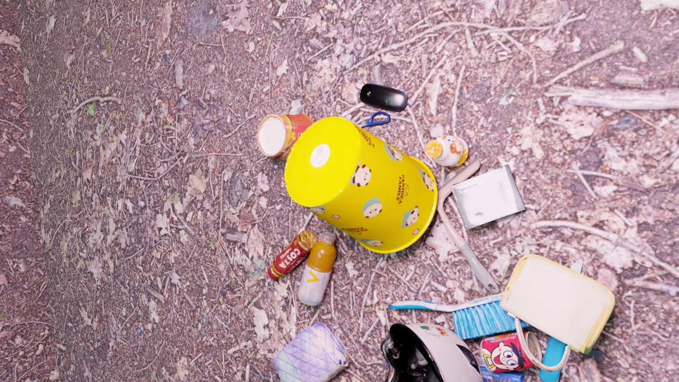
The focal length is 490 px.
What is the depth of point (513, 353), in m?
0.888
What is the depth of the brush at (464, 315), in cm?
100.7
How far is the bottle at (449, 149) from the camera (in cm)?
98.5
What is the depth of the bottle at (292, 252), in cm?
128.9
